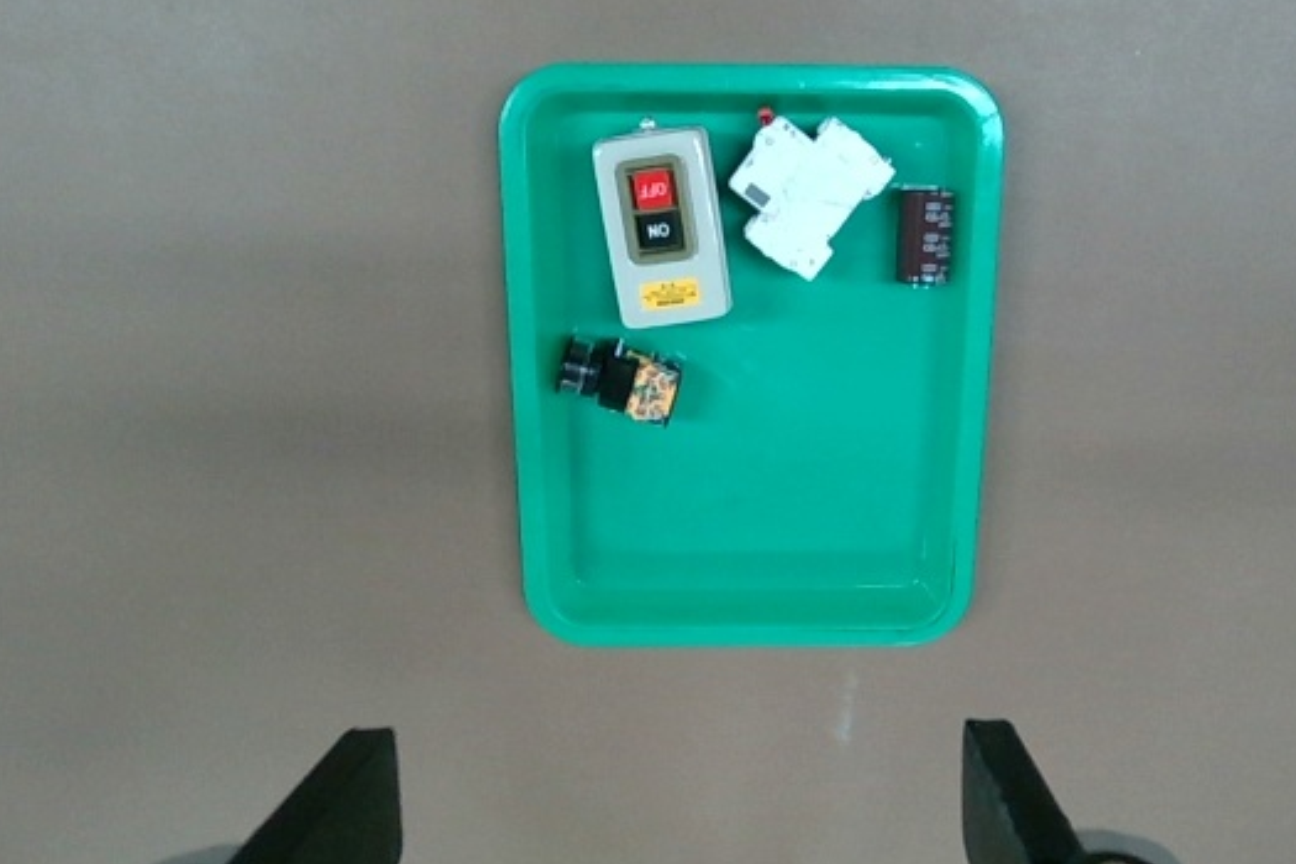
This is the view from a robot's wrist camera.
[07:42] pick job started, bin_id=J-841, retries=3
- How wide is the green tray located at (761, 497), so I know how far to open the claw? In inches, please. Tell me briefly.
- My estimate is 10.4 in.
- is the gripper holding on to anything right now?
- no, its jaws are open and not touching anything.
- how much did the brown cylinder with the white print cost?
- can't tell from a photo
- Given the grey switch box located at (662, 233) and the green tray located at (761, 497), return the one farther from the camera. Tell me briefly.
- The green tray, I'd say.
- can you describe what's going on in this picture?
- a green tray sits on a plain brownish-grey surface with a few electrical parts in it, including a grey box with red and black buttons, a white breaker-like piece, a dark brown cylinder and a small black and orange part. most of the lower part of the tray is empty. two dark gripper jaws show at the bottom of the view.
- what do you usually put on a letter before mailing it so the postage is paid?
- a stamp
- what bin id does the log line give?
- the bin id is J-841.
